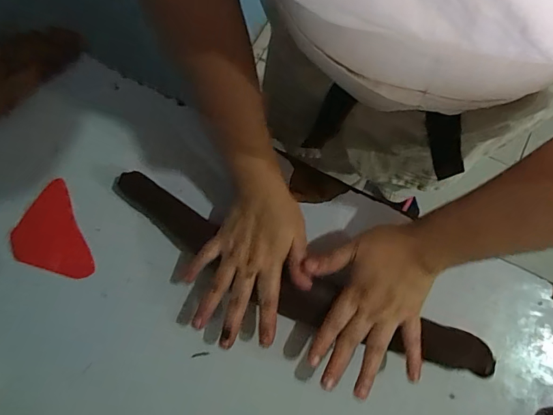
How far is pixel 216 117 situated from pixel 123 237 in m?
0.221

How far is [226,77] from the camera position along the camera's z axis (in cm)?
42.5

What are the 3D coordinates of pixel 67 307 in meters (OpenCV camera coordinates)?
(-0.256, 0.122, 0.527)

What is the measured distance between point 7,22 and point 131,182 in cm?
34.9

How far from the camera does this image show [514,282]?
1.629 ft

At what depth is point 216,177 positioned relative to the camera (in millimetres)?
552

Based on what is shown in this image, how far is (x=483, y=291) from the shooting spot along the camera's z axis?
0.507m

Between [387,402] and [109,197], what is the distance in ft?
1.407

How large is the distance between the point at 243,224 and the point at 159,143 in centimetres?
20.2

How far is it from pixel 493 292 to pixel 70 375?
50.2 cm

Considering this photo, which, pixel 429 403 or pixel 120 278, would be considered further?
pixel 120 278

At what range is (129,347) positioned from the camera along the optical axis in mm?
503

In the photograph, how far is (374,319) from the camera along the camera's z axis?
44.4cm

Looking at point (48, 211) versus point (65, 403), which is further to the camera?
point (48, 211)

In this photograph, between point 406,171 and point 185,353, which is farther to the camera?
point 406,171

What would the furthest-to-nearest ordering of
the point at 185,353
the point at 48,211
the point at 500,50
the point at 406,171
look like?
the point at 406,171 → the point at 48,211 → the point at 185,353 → the point at 500,50

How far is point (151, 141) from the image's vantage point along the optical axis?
591 millimetres

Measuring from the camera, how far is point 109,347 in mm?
501

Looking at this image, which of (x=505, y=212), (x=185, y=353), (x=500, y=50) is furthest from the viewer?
(x=185, y=353)

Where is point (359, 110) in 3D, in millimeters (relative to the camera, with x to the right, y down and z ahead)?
(89, -105, 448)

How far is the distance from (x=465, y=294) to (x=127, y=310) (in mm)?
412

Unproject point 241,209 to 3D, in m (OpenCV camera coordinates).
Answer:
(-0.039, 0.002, 0.475)

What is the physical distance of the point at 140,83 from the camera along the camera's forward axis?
60.9cm
